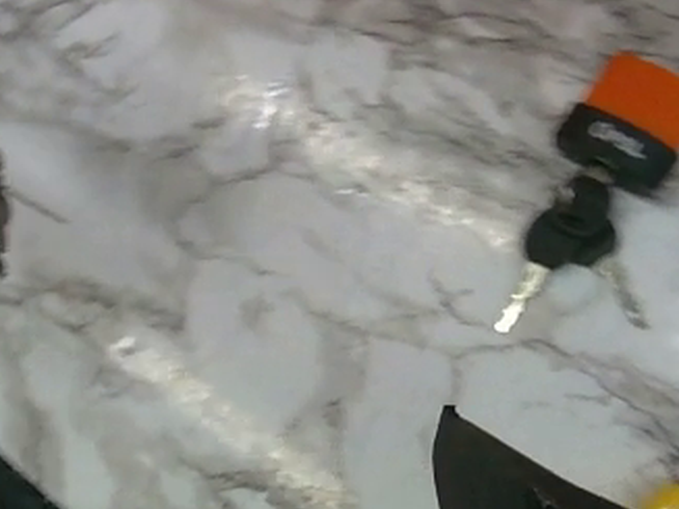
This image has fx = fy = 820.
Input: Would the claim 'the small yellow padlock located at <675, 507> sits to the left of the marble located at <273, 77> from the camera's view' be accurate?
[A] no
[B] yes
Output: A
Input: If the arm carries something sideways from the marble located at <273, 77> to the thin silver key blade located at <536, 275>, which direction does it move across the picture, left or right?
[A] right
[B] left
Output: A
Input: Once the image is turned upside down by a half-turn rotation, is the small yellow padlock located at <675, 507> on the left or right of the thin silver key blade located at <536, 275>?
[A] right
[B] left
Output: B
